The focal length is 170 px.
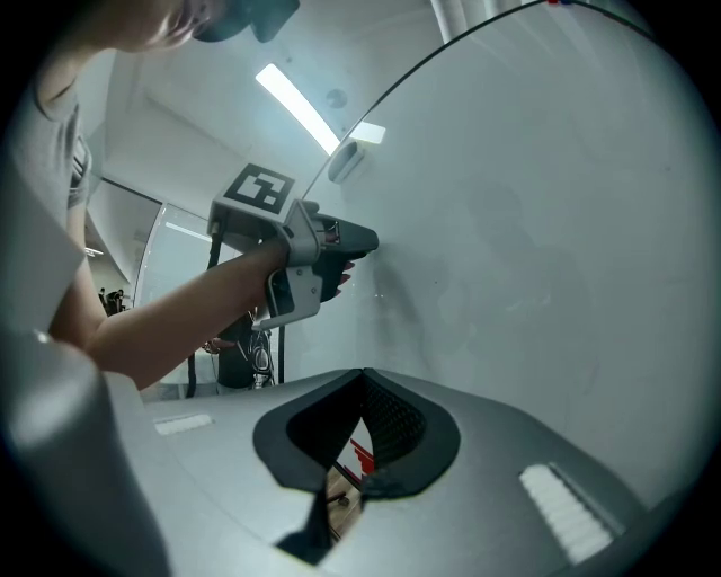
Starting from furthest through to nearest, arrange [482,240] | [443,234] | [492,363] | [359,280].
[359,280]
[443,234]
[482,240]
[492,363]

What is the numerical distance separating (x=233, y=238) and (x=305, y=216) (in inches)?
3.68

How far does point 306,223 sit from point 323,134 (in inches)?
69.56

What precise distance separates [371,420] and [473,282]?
0.469 feet

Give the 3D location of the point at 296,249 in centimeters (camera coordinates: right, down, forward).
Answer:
(-5.5, -3.1, 13.6)

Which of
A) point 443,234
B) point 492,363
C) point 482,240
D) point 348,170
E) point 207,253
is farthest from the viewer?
point 207,253

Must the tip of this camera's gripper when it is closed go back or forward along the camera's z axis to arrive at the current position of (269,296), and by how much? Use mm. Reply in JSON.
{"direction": "forward", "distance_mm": 34}

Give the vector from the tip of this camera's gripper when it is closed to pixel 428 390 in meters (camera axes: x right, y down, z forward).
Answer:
(0.040, -0.002, -0.033)

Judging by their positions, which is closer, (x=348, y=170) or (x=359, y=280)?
(x=359, y=280)

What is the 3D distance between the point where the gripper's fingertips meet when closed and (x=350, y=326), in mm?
185

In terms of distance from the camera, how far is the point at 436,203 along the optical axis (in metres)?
0.185

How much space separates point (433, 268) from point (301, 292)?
140 millimetres

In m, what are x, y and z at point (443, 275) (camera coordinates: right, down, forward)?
(0.086, -0.012, 0.170)

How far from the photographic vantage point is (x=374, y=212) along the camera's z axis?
0.279m

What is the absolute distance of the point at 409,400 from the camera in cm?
6.6

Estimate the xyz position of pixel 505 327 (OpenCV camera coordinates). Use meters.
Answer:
(0.120, 0.034, 0.116)

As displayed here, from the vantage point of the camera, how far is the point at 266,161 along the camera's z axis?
200.3 centimetres

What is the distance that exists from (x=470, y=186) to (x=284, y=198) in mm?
189

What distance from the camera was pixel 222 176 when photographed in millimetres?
1773

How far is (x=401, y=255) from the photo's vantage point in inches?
8.70

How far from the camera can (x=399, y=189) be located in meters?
0.238

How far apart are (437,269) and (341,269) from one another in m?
0.119

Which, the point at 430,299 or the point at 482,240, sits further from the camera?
the point at 430,299

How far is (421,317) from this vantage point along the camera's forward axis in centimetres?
18.5

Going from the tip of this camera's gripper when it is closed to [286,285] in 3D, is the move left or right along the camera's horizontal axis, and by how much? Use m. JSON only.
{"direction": "left", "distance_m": 0.060}

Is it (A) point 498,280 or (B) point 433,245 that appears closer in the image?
(A) point 498,280

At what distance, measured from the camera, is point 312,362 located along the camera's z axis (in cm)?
40.1
